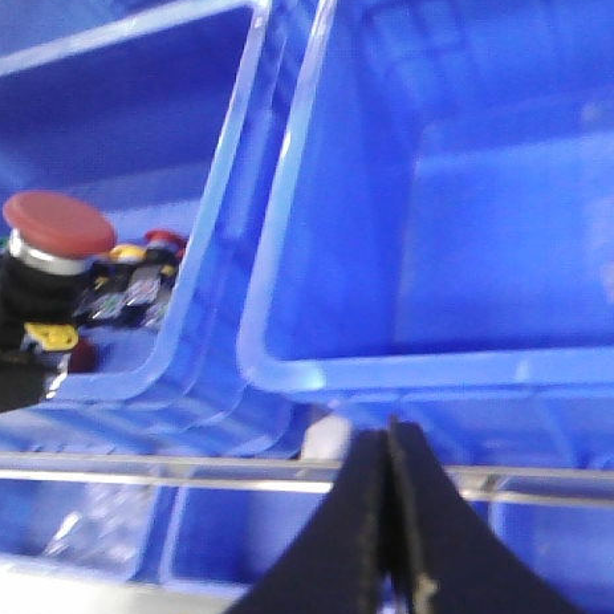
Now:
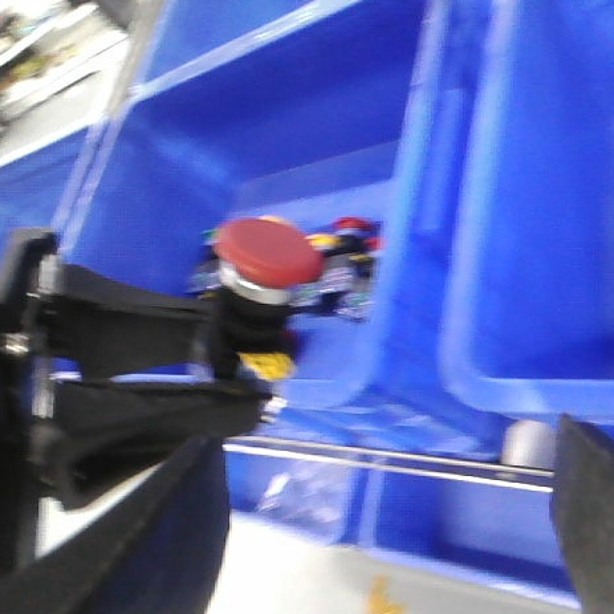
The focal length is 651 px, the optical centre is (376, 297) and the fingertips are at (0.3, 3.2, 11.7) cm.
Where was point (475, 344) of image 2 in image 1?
[271, 333]
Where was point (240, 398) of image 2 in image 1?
[21, 367]
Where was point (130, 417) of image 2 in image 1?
out of view
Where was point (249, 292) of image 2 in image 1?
[37, 262]
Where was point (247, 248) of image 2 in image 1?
[36, 216]
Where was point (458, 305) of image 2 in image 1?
[256, 297]
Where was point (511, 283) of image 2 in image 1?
[309, 285]
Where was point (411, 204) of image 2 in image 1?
[218, 208]
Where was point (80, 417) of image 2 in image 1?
out of view
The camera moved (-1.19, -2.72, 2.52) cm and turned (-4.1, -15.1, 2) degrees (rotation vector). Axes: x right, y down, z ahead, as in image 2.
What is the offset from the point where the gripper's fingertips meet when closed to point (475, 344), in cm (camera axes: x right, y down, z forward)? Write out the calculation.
In image 1: (271, 333)
Lens distortion: small
With the camera's turn undone = (271, 333) rotated by (4.1, 15.1, -2) degrees = (444, 287)
Shift in y = 287 − 344 = -57 px
Pixels from centre = 287 − 297 = -10 px
Depth = (focal length × move down − pixels from centre × move ahead) / shift = (651 × (-2.72) − (-10) × 2.52) / (-57) = (-1770.72 − (-25.2)) / (-57) = -1745.52 / (-57) = 30.6 cm
Right of the camera = (x − centre x) × depth / focal length = (475 − 376) × 30.6 / 651 = 4.7 cm
Down from the camera = (y − centre y) × depth / focal length = (344 − 297) × 30.6 / 651 = 2.2 cm
Offset = (right, down, depth) − fingertips = (4.7, 2.2, 30.6) − (0.3, 3.2, 11.7) = (4.4, -1.0, 18.9) cm
Between the fingers? no
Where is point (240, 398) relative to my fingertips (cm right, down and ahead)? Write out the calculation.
In image 1: (21, 367)
Lens distortion: small
With the camera's turn undone = (21, 367) rotated by (4.1, 15.1, -2) degrees = (222, 324)
Shift in y = 324 − 398 = -74 px
Pixels from centre = 324 − 297 = 27 px
Depth = (focal length × move down − pixels from centre × move ahead) / shift = (651 × (-2.72) − 27 × 2.52) / (-74) = (-1770.72 − 68.04) / (-74) = -1838.76 / (-74) = 24.8 cm
Right of the camera = (x − centre x) × depth / focal length = (240 − 376) × 24.8 / 651 = -5.2 cm
Down from the camera = (y − centre y) × depth / focal length = (398 − 297) × 24.8 / 651 = 3.8 cm
Offset = (right, down, depth) − fingertips = (-5.2, 3.8, 24.8) − (0.3, 3.2, 11.7) = (-5.5, 0.6, 13.1) cm
Between the fingers? no
